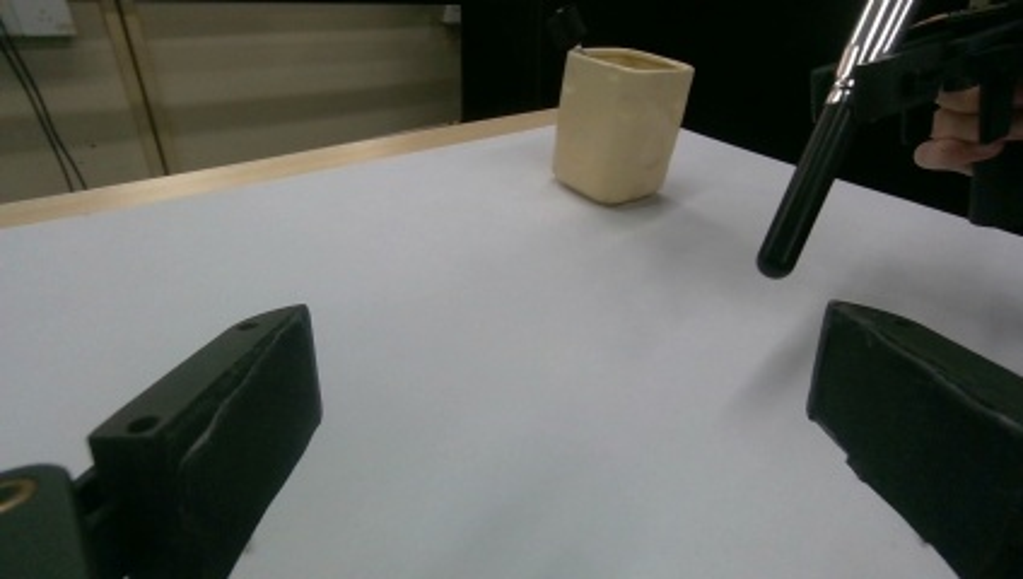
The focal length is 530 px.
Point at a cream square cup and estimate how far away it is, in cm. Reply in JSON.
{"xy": [626, 85], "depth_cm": 37.7}
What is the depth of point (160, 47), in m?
1.189
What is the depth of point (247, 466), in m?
0.070
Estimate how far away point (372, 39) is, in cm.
152.7
